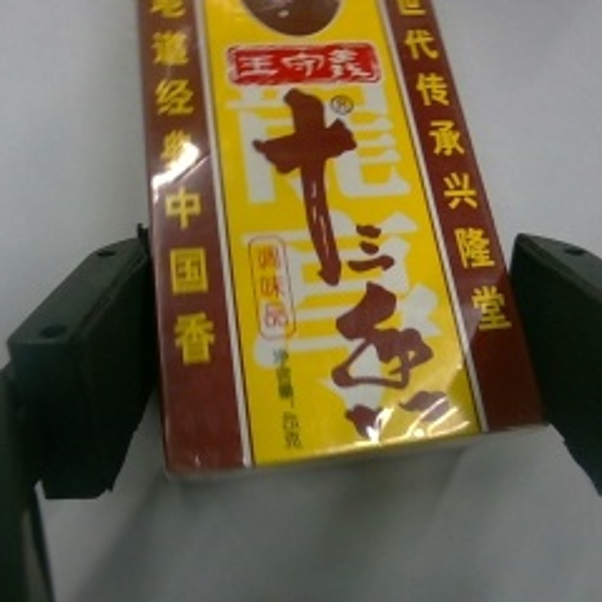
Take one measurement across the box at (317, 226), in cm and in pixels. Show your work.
Actual size ~ 5.3 cm
Edges: (152, 239), (487, 213)
Apparent size = sqrt((487 - 152)**2 + (239 - 213)**2) = 336 px
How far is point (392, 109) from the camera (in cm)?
9.7
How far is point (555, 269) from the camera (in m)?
0.079
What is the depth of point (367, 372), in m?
0.076
